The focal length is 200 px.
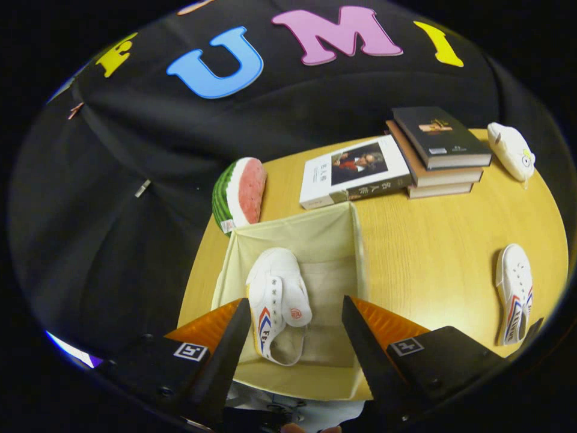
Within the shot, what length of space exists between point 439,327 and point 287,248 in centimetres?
31.9

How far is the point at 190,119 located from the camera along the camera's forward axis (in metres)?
0.661

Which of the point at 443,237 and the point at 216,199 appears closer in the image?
the point at 443,237

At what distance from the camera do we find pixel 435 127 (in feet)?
1.059

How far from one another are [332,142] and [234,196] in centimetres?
46.9

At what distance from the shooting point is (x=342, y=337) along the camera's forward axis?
0.279 meters

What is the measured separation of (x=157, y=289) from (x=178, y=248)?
311 millimetres

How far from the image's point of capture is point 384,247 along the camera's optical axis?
0.351m

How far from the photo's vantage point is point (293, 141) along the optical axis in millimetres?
745

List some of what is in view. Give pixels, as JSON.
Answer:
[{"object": "cream fabric storage box", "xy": [327, 240]}]

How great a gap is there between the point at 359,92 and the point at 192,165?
82.9cm

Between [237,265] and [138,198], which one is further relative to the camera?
[138,198]

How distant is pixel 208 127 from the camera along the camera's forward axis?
2.301 ft

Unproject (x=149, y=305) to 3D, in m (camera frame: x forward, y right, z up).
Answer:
(0.770, -0.771, -0.540)

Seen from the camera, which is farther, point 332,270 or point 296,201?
point 296,201

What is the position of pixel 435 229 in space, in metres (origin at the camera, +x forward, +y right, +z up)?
(0.319, 0.297, -0.027)

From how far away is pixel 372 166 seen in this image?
1.322 ft

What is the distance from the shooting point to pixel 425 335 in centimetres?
6.2
